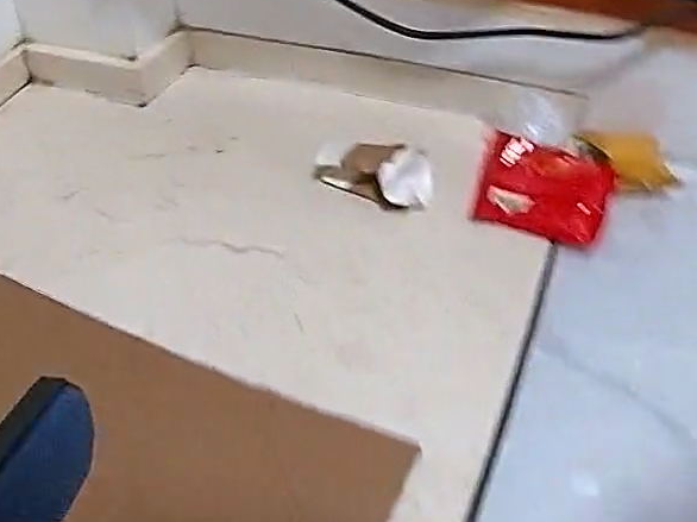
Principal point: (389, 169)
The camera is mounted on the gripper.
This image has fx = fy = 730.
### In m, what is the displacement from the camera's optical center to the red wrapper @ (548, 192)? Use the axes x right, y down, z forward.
[0.116, 0.011, 0.525]

